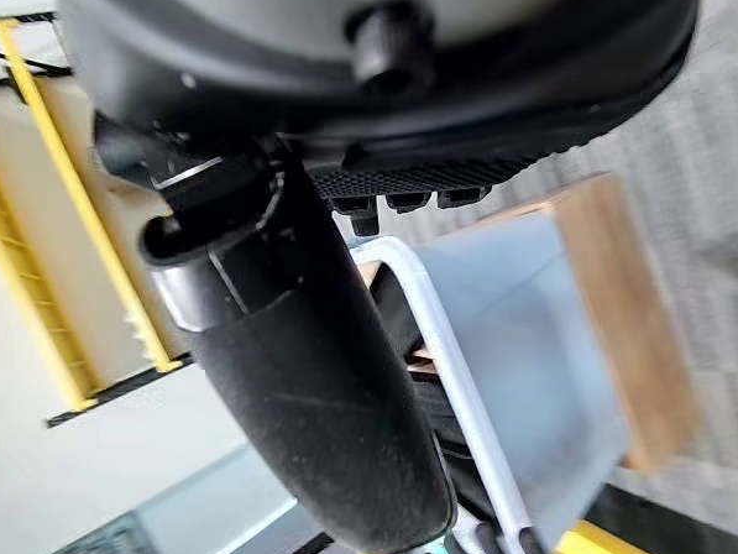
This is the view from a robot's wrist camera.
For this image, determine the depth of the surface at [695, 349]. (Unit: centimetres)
63

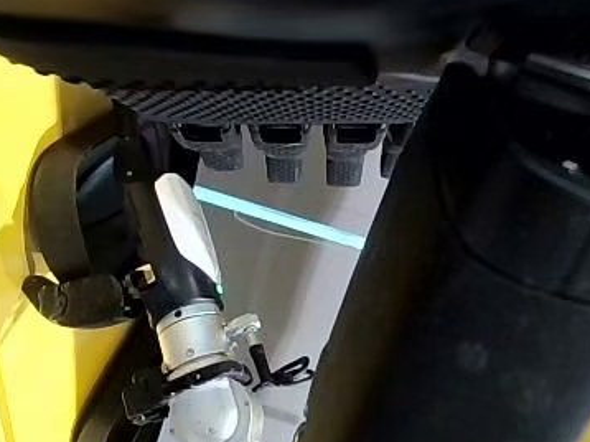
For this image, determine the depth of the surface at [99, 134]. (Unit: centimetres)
40

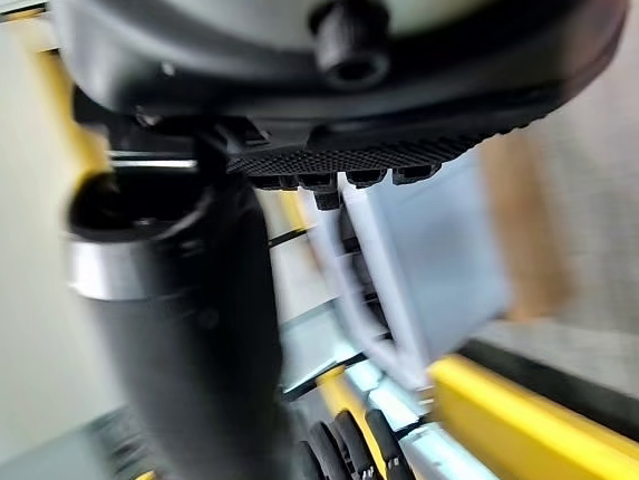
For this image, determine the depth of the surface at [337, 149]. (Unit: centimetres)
6

